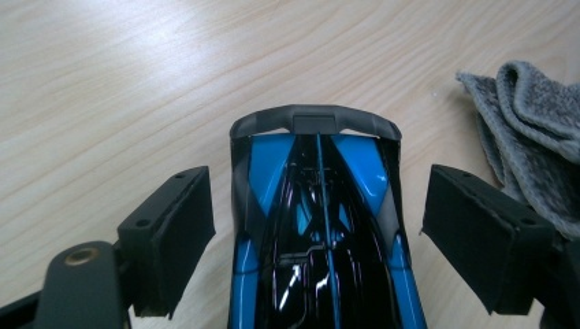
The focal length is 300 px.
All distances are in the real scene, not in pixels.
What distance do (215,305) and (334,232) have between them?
55 mm

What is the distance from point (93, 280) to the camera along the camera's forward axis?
0.052 meters

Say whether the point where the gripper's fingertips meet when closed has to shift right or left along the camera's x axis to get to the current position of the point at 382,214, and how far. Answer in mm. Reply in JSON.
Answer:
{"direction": "right", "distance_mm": 23}

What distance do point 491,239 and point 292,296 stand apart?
5.6cm

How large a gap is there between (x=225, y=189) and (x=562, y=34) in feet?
0.896

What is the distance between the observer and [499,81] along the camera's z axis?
0.507 feet

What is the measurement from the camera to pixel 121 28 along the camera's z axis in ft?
0.619

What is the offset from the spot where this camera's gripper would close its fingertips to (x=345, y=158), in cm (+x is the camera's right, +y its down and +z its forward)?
(1.2, -1.0, 0.1)

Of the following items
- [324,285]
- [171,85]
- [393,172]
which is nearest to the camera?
[324,285]

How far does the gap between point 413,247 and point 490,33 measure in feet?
0.603

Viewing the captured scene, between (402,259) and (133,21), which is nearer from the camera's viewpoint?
(402,259)

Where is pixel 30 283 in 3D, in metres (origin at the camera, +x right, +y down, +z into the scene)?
(-0.099, 0.045, 0.112)

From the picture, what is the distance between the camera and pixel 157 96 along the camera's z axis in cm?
16.3

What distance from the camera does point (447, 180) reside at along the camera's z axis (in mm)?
79

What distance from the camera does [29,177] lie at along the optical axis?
0.437 ft

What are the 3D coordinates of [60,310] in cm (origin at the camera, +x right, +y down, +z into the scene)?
(-3.6, 2.3, 4.7)

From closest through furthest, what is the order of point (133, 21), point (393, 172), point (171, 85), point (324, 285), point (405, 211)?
point (324, 285)
point (393, 172)
point (405, 211)
point (171, 85)
point (133, 21)

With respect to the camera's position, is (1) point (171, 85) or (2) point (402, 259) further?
(1) point (171, 85)

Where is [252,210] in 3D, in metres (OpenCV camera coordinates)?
(-0.013, 0.016, 0.105)

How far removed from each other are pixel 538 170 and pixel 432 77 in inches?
3.27

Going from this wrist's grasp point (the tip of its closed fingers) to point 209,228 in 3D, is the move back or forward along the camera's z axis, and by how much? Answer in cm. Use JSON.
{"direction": "back", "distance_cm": 2.3}

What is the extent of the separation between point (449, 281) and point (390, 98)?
10.3 centimetres

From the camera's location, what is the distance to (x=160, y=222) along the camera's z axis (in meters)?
0.065

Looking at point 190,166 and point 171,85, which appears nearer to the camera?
point 190,166

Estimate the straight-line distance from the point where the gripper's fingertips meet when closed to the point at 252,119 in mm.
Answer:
36

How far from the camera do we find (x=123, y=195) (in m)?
0.133

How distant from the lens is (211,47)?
186 millimetres
